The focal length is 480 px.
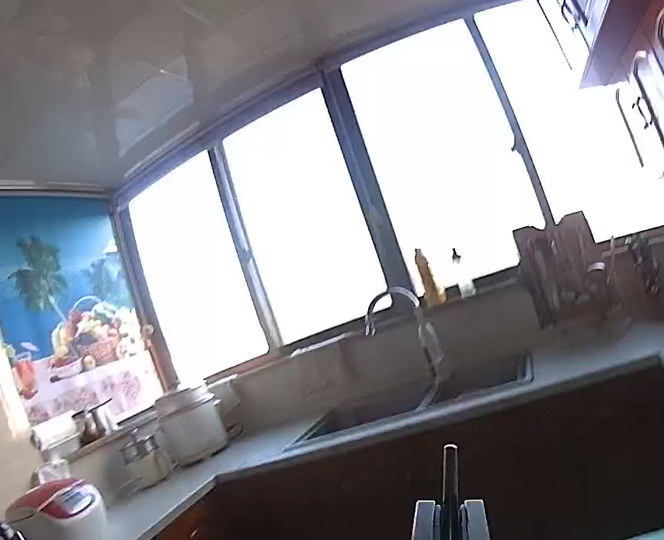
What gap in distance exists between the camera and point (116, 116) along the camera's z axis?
76.44 inches

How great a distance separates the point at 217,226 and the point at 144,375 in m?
0.824

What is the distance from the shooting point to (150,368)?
236.7 centimetres

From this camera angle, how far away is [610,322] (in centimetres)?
137.2

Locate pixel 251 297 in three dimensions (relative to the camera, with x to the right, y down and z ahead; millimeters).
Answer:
(-383, 116, 2257)

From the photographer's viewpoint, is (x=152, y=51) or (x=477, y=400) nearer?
(x=477, y=400)

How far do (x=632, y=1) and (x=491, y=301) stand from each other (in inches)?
44.63

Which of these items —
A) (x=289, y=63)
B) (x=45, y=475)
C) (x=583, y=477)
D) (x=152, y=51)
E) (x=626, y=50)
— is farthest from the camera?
(x=289, y=63)

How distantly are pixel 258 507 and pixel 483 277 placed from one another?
3.862ft

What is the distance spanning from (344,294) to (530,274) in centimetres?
87.5

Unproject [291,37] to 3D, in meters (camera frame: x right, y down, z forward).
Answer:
(-0.220, -1.000, 1.882)

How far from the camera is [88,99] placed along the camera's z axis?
1.714m

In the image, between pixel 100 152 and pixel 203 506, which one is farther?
pixel 100 152

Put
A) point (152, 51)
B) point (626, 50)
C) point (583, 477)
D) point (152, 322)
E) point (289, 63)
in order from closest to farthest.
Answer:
1. point (583, 477)
2. point (626, 50)
3. point (152, 51)
4. point (289, 63)
5. point (152, 322)

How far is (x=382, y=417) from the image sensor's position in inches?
58.59

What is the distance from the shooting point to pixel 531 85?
1801mm

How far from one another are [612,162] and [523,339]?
0.832m

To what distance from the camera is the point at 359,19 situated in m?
1.873

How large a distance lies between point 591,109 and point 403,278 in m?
1.073

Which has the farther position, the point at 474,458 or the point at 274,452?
the point at 274,452

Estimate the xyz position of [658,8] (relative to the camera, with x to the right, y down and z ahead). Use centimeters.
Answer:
(72.4, -72.7, 86.7)

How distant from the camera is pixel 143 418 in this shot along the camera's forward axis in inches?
76.77

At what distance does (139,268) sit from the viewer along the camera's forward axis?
98.49 inches
